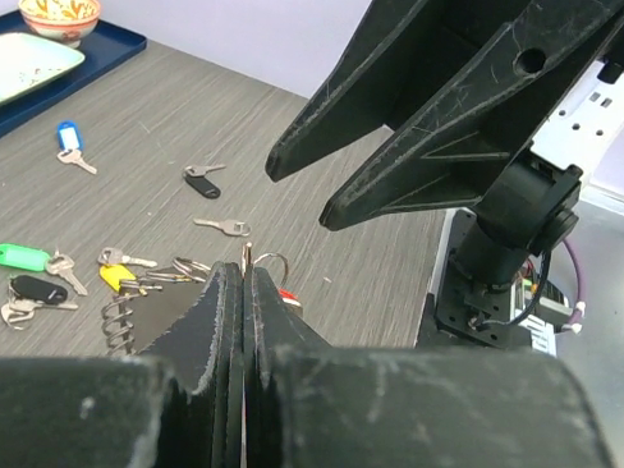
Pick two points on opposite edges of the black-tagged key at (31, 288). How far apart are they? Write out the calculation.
Real size ≈ 4.8 cm
Opposite edges: (10, 283), (67, 297)
Apparent size = √((67 − 10)² + (297 − 283)²) = 59 px
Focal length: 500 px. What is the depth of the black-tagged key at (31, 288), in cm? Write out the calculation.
Depth = focal length × real size / apparent size = 500 × 4.8 / 59 = 40.7 cm
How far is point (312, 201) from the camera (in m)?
0.587
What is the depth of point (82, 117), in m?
0.629
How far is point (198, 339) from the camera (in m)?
0.089
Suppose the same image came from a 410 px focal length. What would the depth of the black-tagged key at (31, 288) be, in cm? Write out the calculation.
Depth = focal length × real size / apparent size = 410 × 4.8 / 59 = 33.4 cm
